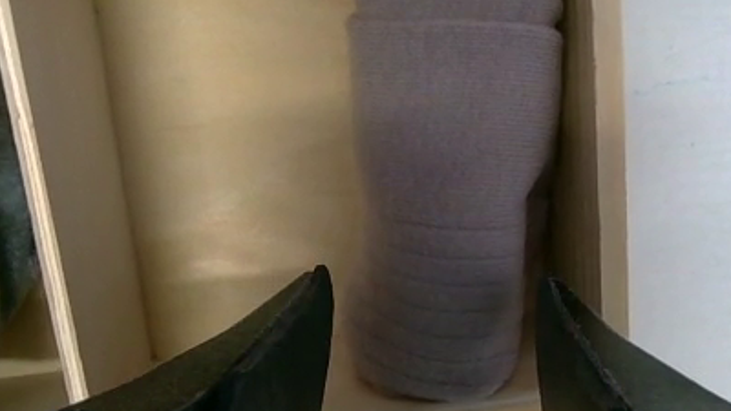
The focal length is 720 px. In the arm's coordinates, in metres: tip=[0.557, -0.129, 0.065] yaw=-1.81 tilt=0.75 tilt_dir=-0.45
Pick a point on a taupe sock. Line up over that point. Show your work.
Taupe sock: pixel (454, 37)
Going straight down, the gripper lands at: (433, 290)
Offset right in the picture: about 0.003 m
Offset up in the picture: about 0.051 m
Picture right, in the arm's axes = (cos(yaw), sin(yaw)) = (cos(-1.81), sin(-1.81)) = (-0.237, -0.972)
Picture up, in the arm's axes = (-sin(yaw), cos(yaw)) = (0.972, -0.237)
Move = offset right * picture right + offset up * picture up = 0.003 * (-0.237, -0.972) + 0.051 * (0.972, -0.237) = (0.049, -0.015) m
New position = tip + move = (0.557, -0.129) + (0.049, -0.015) = (0.606, -0.144) m
Length of the move = sqrt(0.049^2 + (-0.015)^2) = 0.051 m
Already lined up (within 0.02 m)? 0.051 >= 0.02, so no
